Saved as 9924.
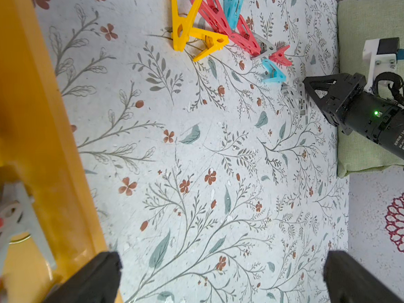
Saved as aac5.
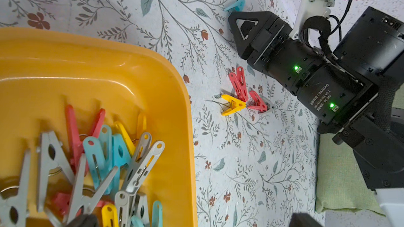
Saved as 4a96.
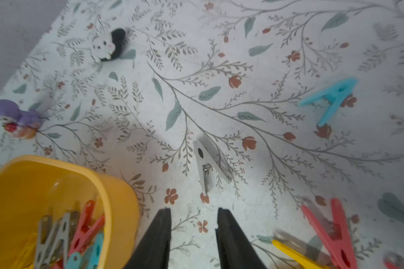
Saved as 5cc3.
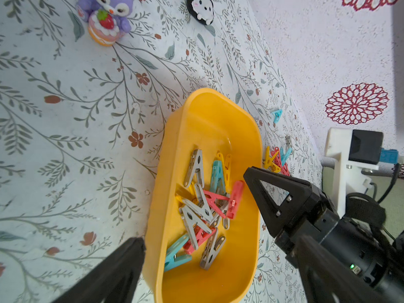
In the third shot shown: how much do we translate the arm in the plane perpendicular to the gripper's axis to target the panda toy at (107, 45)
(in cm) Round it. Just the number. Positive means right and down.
-13, -8
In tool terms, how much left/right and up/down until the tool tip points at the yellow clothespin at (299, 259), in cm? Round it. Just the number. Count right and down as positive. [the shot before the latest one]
9, 7
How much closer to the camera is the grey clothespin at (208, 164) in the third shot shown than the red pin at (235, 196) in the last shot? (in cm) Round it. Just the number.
8
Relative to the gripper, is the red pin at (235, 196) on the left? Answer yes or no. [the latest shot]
no
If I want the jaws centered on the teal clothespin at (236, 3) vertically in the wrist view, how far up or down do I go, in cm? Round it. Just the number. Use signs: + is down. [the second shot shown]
-7
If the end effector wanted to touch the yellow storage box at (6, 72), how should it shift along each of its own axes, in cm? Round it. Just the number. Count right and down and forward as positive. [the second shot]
-13, -4, 8
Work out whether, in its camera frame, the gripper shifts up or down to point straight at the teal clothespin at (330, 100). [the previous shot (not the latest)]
up
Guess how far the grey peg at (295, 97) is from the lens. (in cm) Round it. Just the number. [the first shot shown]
41
